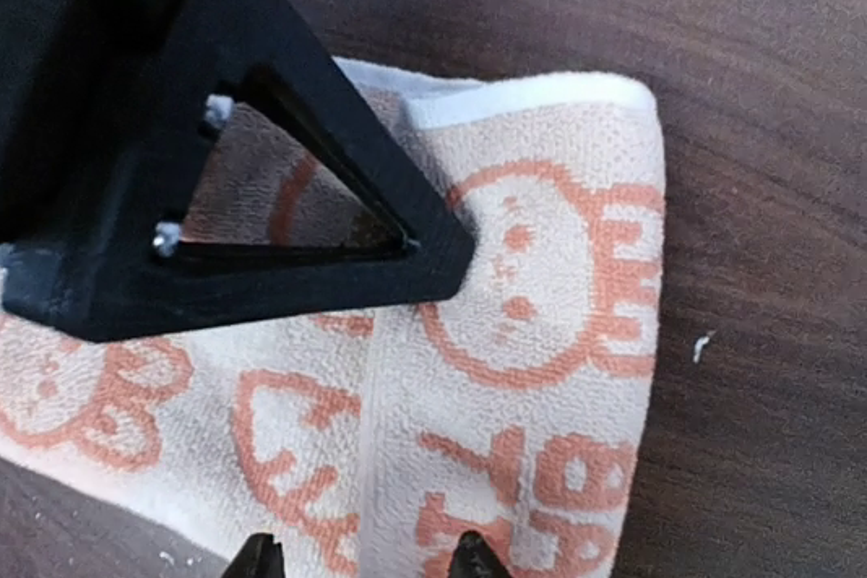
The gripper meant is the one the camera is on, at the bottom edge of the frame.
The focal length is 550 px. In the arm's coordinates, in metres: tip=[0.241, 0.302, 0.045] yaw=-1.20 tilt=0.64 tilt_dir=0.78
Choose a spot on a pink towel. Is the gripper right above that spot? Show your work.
Pink towel: at (367, 435)
Going straight down, the gripper lands at: (388, 529)
Offset right in the picture ≈ -0.005 m
Offset up in the picture ≈ 0.021 m
Picture right, in the arm's axes = (cos(yaw), sin(yaw)) = (cos(-1.20), sin(-1.20)) = (0.362, -0.932)
Picture up, in the arm's axes = (-sin(yaw), cos(yaw)) = (0.932, 0.362)
Move = offset right × picture right + offset up × picture up = -0.005 × (0.362, -0.932) + 0.021 × (0.932, 0.362) = (0.018, 0.012) m
Goal = tip + move = (0.241, 0.302) + (0.018, 0.012) = (0.259, 0.314) m
Distance to move = √(0.018² + 0.012²) = 0.022 m
Lined up (within 0.02 m)? 0.022 ≥ 0.02, so no
